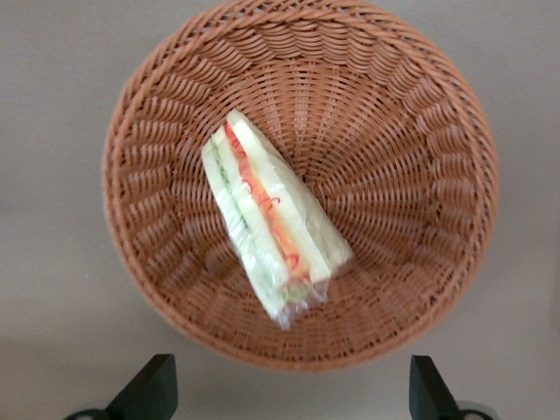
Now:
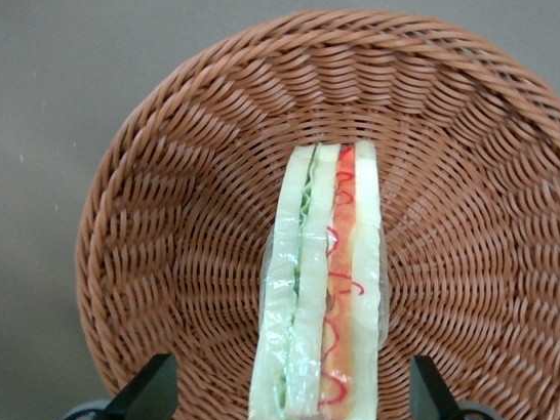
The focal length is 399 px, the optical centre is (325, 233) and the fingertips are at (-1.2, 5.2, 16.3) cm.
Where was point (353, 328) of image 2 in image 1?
[283, 223]
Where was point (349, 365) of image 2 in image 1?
[292, 242]
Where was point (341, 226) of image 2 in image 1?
[246, 174]
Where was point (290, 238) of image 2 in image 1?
[228, 202]
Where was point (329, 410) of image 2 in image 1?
[296, 271]
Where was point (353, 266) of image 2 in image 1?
[266, 190]
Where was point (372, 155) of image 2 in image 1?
[239, 117]
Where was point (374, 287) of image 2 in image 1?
[283, 192]
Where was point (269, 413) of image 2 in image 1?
[268, 295]
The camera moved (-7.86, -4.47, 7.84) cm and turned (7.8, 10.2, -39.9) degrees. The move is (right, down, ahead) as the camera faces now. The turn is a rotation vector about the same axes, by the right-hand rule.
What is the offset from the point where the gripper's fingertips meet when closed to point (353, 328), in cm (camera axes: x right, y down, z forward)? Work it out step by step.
In image 1: (283, 223)
Lens distortion: small
Corrected for the turn = (283, 223) rotated by (-7.8, -10.2, 39.9) degrees = (213, 224)
Disparity in x = 213 - 353 = -140 px
Pixels from centre = 213 - 325 = -112 px
Depth = (focal length × move right - pixels from centre × move ahead) / disparity = (399 × (-7.86) - (-112) × 7.84) / (-140) = (-3136.14 - (-878.08)) / (-140) = -2258.06 / (-140) = 16.1 cm
Right of the camera = (x - centre x) × depth / focal length = (353 - 325) × 16.1 / 399 = 1.1 cm
Down from the camera = (y - centre y) × depth / focal length = (328 - 233) × 16.1 / 399 = 3.8 cm
From the fingertips = (right, down, depth) - fingertips = (1.1, 3.8, 16.1) - (-1.2, 5.2, 16.3) = (2.3, -1.4, -0.2) cm
Would closing now pinch that exact spot? maybe
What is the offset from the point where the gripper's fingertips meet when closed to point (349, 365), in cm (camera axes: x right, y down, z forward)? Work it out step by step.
In image 1: (292, 242)
Lens distortion: small
Corrected for the turn = (292, 242) rotated by (-7.8, -10.2, 39.9) degrees = (207, 245)
Disparity in x = 207 - 349 = -142 px
Pixels from centre = 207 - 325 = -118 px
Depth = (focal length × move right - pixels from centre × move ahead) / disparity = (399 × (-7.86) - (-118) × 7.84) / (-142) = (-3136.14 - (-925.12)) / (-142) = -2211.02 / (-142) = 15.6 cm
Right of the camera = (x - centre x) × depth / focal length = (349 - 325) × 15.6 / 399 = 0.9 cm
Down from the camera = (y - centre y) × depth / focal length = (365 - 233) × 15.6 / 399 = 5.2 cm
From the fingertips = (right, down, depth) - fingertips = (0.9, 5.2, 15.6) - (-1.2, 5.2, 16.3) = (2.1, 0.0, -0.7) cm
Would closing now pinch that exact spot? maybe
